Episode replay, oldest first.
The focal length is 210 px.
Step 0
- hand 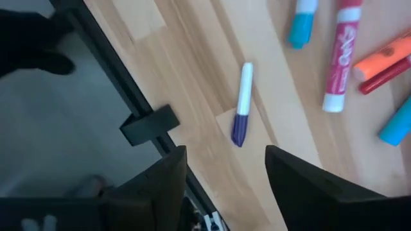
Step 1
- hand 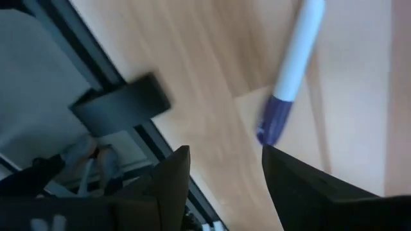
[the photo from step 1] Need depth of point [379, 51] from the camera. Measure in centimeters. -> 10.9 centimetres
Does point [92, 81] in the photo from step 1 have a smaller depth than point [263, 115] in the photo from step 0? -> yes
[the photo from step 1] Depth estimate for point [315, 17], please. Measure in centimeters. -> 9.6 centimetres
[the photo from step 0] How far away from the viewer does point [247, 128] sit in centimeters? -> 22.7 centimetres
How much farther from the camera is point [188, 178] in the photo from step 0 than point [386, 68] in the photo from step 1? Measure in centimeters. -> 13.6 centimetres
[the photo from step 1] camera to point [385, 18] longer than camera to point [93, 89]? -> no
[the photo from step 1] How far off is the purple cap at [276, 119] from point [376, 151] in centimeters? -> 8.6 centimetres
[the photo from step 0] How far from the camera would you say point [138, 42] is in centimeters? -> 19.2 centimetres
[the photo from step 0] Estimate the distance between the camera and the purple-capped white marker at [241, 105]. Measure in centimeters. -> 20.9 centimetres
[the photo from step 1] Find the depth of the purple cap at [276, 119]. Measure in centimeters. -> 12.2 centimetres
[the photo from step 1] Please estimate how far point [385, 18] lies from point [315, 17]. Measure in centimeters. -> 3.6 centimetres
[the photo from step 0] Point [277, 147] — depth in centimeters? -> 10.1 centimetres
